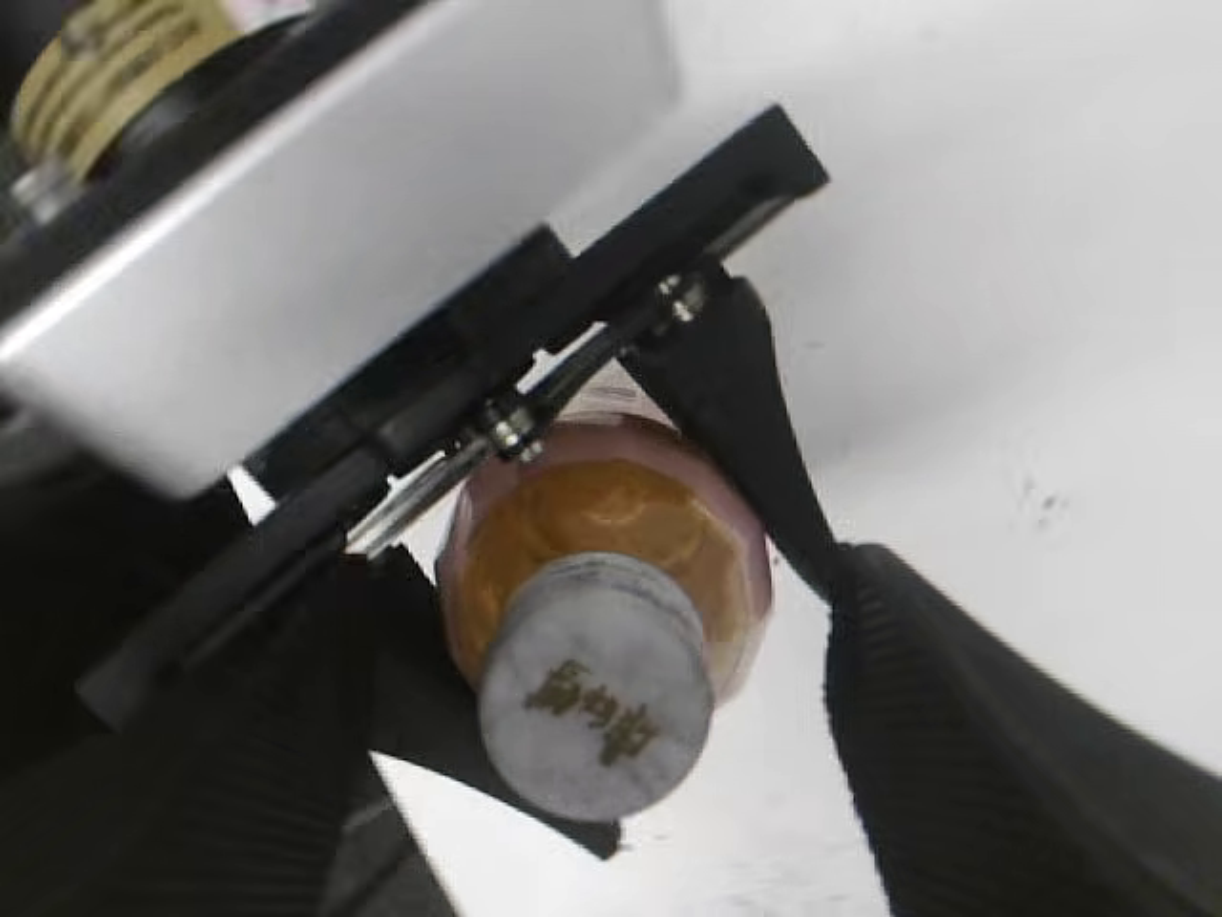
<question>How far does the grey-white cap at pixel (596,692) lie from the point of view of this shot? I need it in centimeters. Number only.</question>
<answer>11.4</answer>
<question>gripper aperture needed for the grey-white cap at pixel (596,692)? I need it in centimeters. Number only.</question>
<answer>2.8</answer>
